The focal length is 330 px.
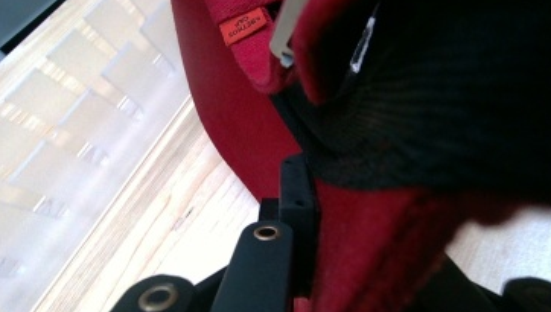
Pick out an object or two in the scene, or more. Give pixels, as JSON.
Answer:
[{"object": "white tag", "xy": [288, 25]}, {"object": "orange label", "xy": [244, 26]}]

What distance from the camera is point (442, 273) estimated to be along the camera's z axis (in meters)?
0.061

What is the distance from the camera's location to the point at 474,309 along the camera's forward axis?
0.171 feet

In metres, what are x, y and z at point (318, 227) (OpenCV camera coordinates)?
(0.011, 0.018, 0.084)

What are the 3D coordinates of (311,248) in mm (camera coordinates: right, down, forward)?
(9, 23, 83)

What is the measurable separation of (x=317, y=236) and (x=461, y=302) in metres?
0.037

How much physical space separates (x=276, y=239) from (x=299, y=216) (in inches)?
0.53

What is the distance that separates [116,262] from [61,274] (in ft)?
0.094

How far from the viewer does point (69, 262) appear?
198mm

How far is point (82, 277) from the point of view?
191 millimetres

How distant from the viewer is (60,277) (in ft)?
0.621

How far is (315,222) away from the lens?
8.3 centimetres

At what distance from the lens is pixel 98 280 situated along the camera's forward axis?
0.191 metres

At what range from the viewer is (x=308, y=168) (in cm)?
10.4
